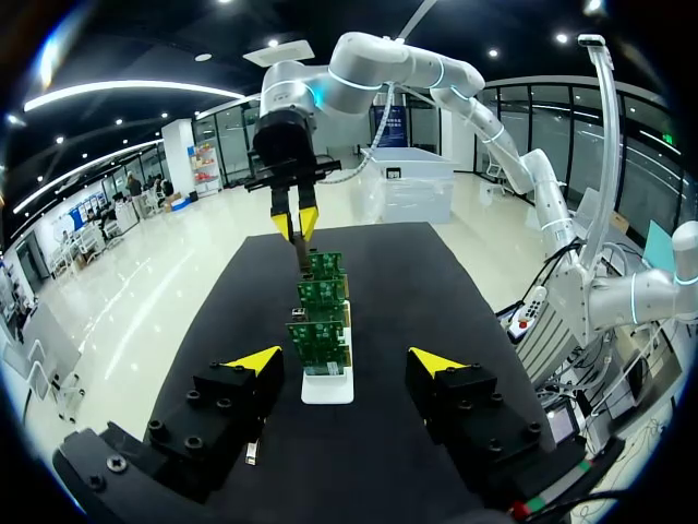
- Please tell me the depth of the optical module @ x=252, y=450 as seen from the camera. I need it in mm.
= 224
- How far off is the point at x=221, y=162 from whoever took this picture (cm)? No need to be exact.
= 489
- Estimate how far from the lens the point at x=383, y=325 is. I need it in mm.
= 431
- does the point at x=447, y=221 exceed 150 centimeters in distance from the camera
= Yes.
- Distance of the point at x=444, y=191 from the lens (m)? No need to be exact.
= 2.41
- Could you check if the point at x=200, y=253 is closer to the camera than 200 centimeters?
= No.
